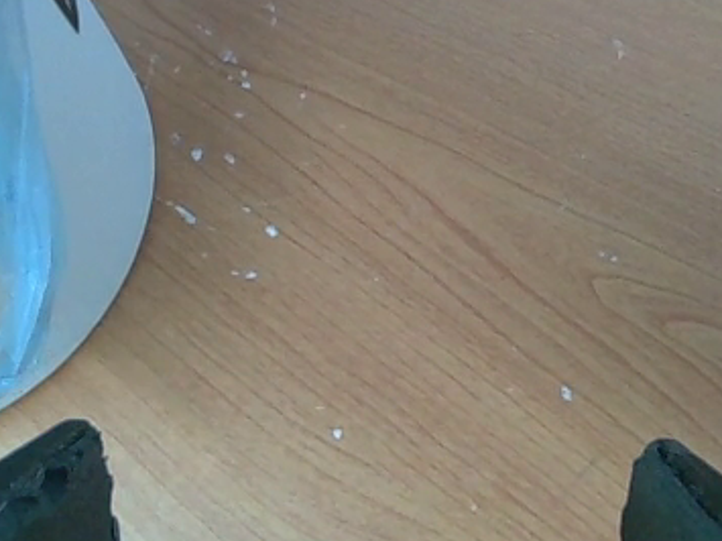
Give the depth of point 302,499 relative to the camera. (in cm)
27

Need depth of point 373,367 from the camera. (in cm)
27

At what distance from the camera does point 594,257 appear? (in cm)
27

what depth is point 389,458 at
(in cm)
26

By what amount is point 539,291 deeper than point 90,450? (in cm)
18

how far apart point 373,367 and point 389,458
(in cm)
3

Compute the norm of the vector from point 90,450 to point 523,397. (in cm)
19

